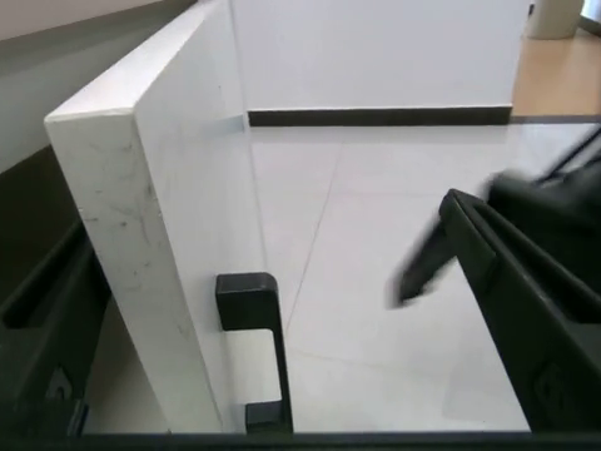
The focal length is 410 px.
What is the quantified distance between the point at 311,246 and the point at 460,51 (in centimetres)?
101.9

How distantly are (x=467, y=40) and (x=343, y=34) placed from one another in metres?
0.46

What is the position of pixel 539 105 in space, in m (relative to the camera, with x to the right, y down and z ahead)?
(0.999, -0.504, 1.835)

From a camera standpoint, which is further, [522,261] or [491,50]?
[491,50]

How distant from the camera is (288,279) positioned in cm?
107.2

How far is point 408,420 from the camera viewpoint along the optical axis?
0.72 meters

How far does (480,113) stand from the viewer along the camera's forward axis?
1.73 m

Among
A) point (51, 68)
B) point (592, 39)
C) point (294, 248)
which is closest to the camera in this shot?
point (51, 68)

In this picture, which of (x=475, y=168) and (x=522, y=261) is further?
(x=475, y=168)

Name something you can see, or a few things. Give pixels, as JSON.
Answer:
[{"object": "upright handle", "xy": [251, 305]}]

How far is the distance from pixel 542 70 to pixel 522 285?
2.55 meters

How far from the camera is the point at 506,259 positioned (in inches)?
3.97

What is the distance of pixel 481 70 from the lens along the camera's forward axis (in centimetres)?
164.2

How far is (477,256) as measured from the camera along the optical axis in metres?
0.11

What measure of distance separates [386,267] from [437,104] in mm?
976

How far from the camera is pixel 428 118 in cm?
177.5

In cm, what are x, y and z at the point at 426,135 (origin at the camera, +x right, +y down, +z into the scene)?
(49.7, -35.7, 170.3)

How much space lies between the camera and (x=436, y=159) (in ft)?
5.07
